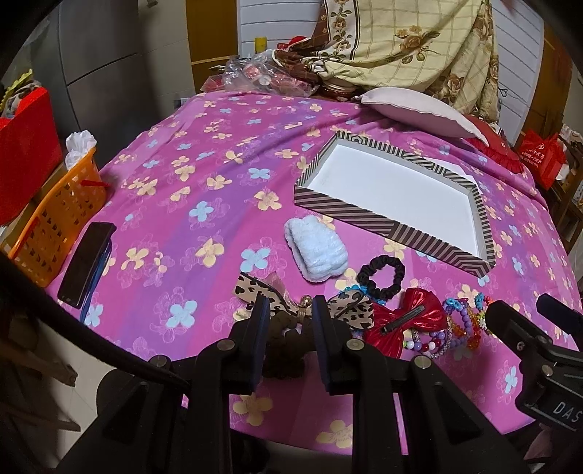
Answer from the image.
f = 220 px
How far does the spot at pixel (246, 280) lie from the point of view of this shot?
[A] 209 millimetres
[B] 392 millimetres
[A]
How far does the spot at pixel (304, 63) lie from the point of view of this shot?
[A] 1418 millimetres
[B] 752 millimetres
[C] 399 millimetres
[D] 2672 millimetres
[B]
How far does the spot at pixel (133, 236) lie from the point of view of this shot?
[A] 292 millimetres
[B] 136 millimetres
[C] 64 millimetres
[A]
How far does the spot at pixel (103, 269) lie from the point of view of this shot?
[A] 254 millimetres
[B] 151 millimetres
[A]
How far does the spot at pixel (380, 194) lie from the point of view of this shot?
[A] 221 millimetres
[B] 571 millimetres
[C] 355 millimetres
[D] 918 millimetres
[C]
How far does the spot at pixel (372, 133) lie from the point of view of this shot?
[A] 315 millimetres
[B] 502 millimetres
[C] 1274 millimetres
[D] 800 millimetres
[B]
